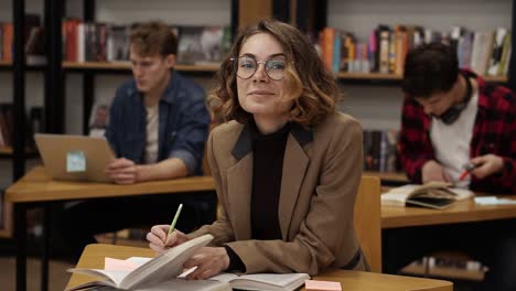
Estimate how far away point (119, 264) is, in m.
2.146
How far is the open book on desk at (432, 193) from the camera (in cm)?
335.2
